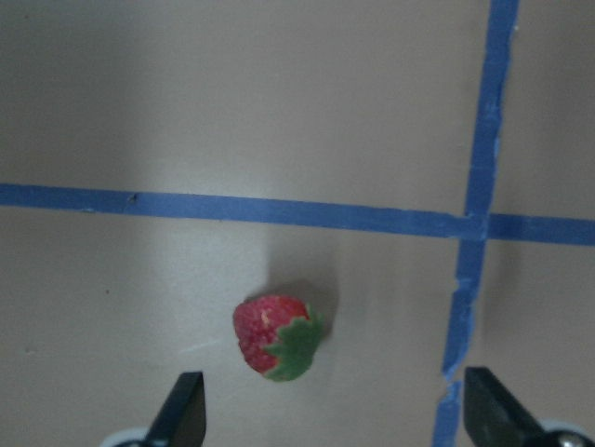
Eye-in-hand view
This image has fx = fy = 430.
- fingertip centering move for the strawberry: 2 cm to the left, 2 cm up
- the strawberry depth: 16 cm
